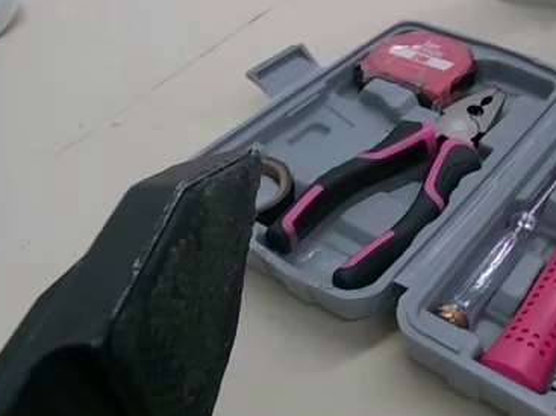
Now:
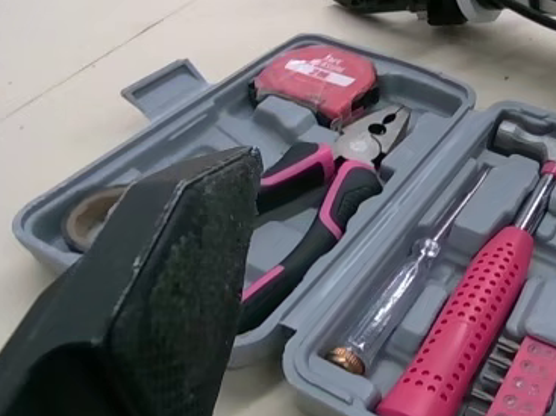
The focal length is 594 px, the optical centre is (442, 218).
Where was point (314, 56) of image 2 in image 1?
[415, 42]
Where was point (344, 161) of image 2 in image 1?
[446, 139]
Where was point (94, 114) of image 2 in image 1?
[216, 93]
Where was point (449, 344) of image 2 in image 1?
[546, 306]
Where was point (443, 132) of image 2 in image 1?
[538, 114]
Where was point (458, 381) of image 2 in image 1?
[555, 340]
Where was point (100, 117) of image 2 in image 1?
[229, 95]
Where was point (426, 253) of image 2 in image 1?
[523, 225]
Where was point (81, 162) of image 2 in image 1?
[207, 136]
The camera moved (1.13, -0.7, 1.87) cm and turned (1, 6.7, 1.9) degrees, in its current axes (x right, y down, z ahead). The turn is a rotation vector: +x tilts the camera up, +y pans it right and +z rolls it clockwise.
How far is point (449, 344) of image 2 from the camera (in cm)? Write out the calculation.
Same point in image 1: (546, 306)
Lens distortion: small
With the camera's turn undone = (546, 306) rotated by (-1, -6.7, -1.9) degrees = (479, 313)
Parallax in y = 313 - 344 = -31 px
Pixels from centre = 313 - 218 = 95 px
Depth = (focal length * move down - pixels from centre * move ahead) / parallax = (594 * (-0.7) - 95 * 1.87) / (-31) = (-415.8 - 177.65) / (-31) = -593.45 / (-31) = 19.1 cm
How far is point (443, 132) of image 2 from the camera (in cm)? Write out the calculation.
Same point in image 1: (538, 114)
Lens distortion: small
With the camera's turn undone = (538, 114) rotated by (-1, -6.7, -1.9) degrees = (464, 124)
Parallax in x = 464 - 443 = 21 px
Pixels from centre = 464 - 442 = 22 px
Depth = (focal length * move right - pixels from centre * move ahead) / parallax = (594 * 1.13 - 22 * 1.87) / 21 = (671.22 - 41.14) / 21 = 630.08 / 21 = 30.0 cm
